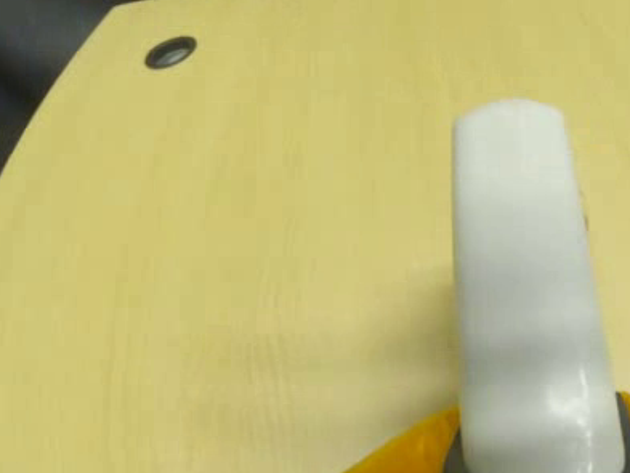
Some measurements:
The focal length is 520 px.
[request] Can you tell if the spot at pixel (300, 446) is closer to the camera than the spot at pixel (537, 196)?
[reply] No
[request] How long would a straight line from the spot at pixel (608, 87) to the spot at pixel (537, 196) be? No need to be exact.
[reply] Approximately 303 mm
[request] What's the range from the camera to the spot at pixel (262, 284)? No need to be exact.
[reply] Approximately 315 mm
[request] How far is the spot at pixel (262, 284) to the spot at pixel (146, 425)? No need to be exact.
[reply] Approximately 127 mm
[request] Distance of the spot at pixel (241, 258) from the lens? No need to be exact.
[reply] Approximately 328 mm
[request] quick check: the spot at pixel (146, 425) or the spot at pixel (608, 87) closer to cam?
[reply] The spot at pixel (146, 425)
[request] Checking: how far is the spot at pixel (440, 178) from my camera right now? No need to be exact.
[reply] Approximately 329 mm
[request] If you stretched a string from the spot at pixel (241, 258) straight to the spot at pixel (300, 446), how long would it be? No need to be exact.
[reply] Approximately 134 mm
